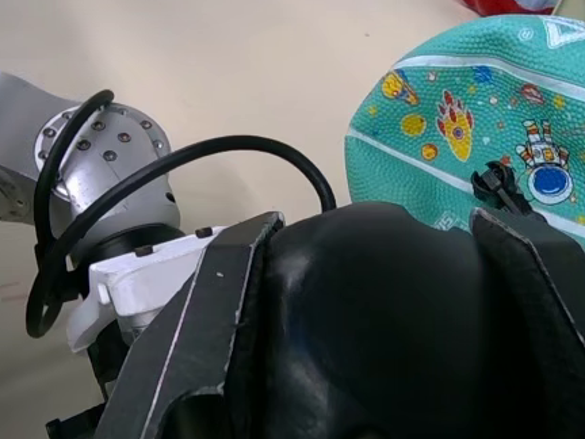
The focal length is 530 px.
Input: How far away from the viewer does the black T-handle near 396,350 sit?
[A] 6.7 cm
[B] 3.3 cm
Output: [A] 6.7 cm
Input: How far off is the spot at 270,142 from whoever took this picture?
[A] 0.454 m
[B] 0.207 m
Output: [B] 0.207 m
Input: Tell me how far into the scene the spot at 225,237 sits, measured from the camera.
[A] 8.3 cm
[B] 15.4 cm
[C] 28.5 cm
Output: [A] 8.3 cm
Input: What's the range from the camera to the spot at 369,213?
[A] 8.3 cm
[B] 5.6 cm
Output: [A] 8.3 cm
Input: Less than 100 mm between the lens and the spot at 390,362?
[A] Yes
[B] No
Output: [A] Yes
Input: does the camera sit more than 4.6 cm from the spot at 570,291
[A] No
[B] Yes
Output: [B] Yes
